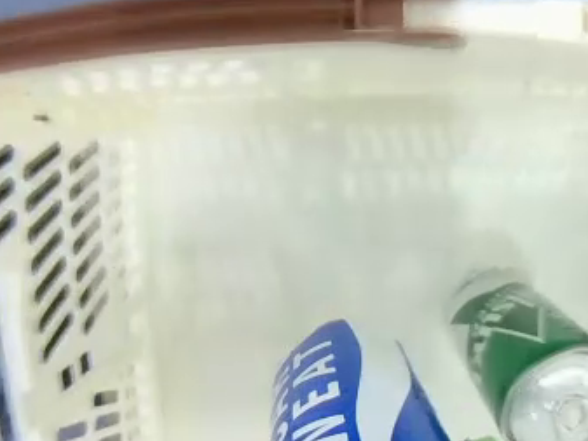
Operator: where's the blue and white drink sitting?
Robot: it's inside the pale slotted basket, to the left of the green drink container.
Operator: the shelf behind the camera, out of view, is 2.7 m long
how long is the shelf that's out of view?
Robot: the shelf is 2.7 m long.
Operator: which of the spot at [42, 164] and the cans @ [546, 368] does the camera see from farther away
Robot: the spot at [42, 164]
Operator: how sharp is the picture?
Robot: pretty soft and blurry
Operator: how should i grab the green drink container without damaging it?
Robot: grip it gently around its sides and don't squeeze hard, since it could dent or slip.
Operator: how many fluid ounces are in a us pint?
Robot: there are 16 us fluid ounces in a us pint.
